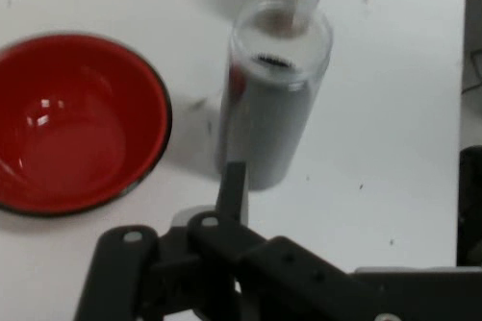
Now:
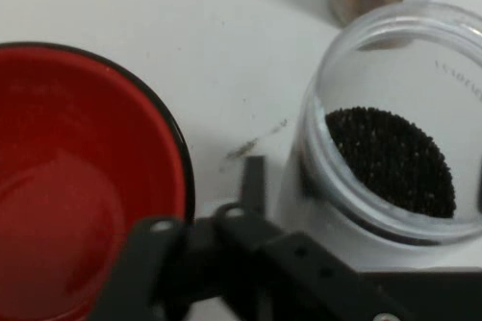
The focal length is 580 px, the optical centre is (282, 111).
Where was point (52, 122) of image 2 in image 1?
[82, 84]
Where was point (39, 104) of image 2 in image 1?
[76, 72]
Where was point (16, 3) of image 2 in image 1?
[49, 18]
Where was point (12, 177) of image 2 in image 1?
[56, 118]
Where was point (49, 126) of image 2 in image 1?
[80, 87]
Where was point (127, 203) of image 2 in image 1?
[129, 132]
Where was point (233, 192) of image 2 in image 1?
[193, 130]
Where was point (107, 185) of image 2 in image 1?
[115, 123]
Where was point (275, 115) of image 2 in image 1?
[219, 86]
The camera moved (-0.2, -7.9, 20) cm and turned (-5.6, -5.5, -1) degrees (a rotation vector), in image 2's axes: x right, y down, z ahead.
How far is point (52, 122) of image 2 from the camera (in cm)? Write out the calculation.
Match in image 1: (82, 84)
Lens distortion: small
Without the rotation = (82, 84) rotated by (5.6, 5.5, 1) degrees = (142, 25)
Shift in y = 25 - 122 = -97 px
Pixels from centre = 25 - 111 = -86 px
Depth = (focal length × move down - pixels from centre × move ahead) / shift = (580 × (-7.9) - (-86) × 20) / (-97) = (-4582 - (-1720)) / (-97) = -2862 / (-97) = 29.5 cm
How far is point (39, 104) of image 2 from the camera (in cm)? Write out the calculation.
Match in image 1: (76, 72)
Lens distortion: small
Without the rotation = (76, 72) rotated by (5.6, 5.5, 1) degrees = (136, 13)
Shift in x = 136 - 39 = 97 px
Pixels from centre = 136 - 282 = -146 px
Depth = (focal length × move right - pixels from centre × move ahead) / shift = (580 × (-0.2) - (-146) × 20) / 97 = (-116 - (-2920)) / 97 = 2804 / 97 = 28.9 cm
